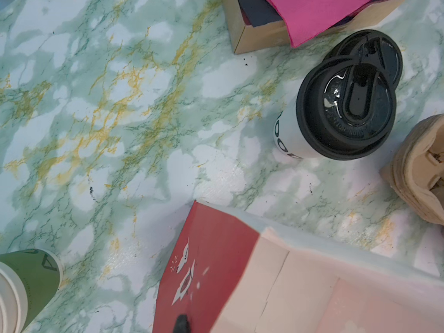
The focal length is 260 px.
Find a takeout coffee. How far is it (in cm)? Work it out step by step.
Pixel: (340, 111)
Edges: (306, 76), (390, 132)
Span in pixels = √((390 − 306)² + (132 − 76)²) = 101 px
Real span ≈ 8.5 cm
Depth = focal length × real span ÷ span in pixels = 260 × 8.5 ÷ 101 = 21.9 cm
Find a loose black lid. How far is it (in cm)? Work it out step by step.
Pixel: (380, 49)
Edges: (341, 41), (402, 66)
Span in pixels = √((402 − 341)² + (66 − 41)²) = 66 px
Real span ≈ 7.7 cm
Depth = focal length × real span ÷ span in pixels = 260 × 7.7 ÷ 66 = 30.3 cm
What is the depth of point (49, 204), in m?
0.33
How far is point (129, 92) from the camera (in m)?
0.34
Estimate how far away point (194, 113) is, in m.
0.34
